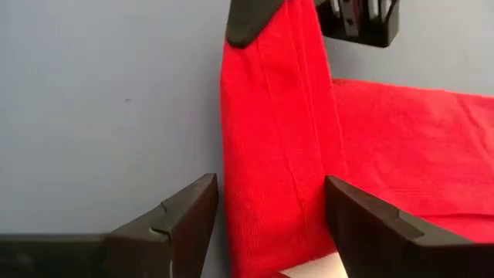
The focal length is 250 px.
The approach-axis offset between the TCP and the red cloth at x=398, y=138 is 4.7 centimeters.
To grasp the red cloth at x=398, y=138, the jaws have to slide right.
